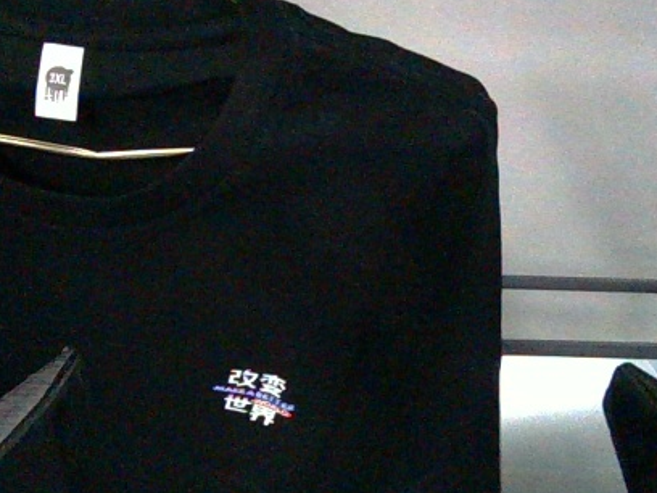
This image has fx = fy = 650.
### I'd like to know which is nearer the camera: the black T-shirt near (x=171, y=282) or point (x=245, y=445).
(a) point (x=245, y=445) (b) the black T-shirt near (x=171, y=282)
(b)

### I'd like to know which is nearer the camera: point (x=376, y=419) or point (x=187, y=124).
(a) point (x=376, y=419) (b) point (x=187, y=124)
(b)

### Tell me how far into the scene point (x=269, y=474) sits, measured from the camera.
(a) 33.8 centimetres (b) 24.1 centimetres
(a)

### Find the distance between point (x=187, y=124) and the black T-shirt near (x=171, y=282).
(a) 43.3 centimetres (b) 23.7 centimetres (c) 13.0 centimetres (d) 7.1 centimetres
(d)

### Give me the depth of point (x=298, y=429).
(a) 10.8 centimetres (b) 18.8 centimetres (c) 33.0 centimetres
(c)

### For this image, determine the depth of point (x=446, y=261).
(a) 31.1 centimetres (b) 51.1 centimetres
(a)

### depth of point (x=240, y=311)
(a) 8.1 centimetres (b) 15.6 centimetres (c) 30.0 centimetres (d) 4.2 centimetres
(c)

